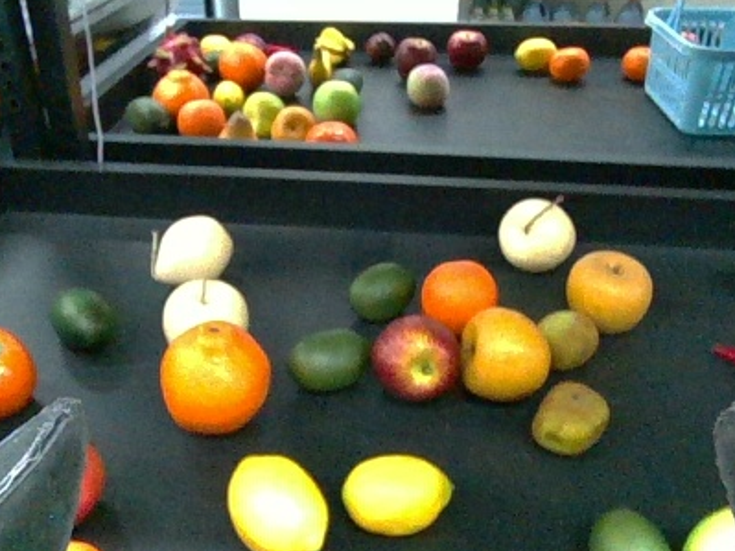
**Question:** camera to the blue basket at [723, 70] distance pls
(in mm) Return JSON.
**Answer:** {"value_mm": 1361}

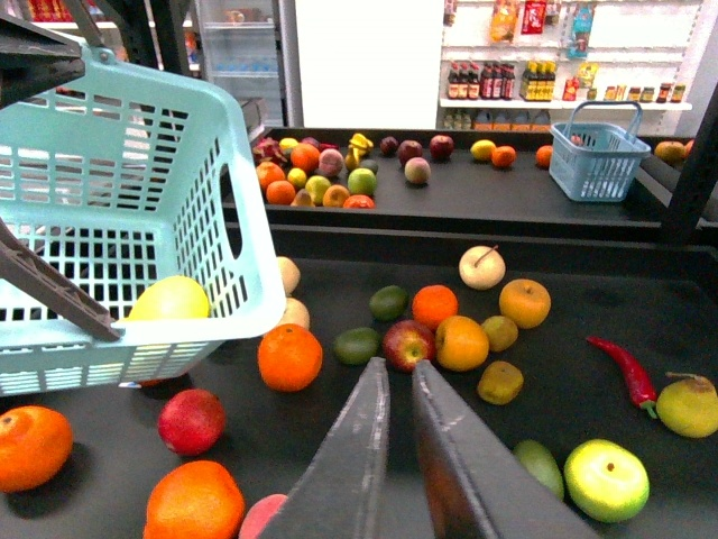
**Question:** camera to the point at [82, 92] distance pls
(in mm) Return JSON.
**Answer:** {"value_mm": 416}

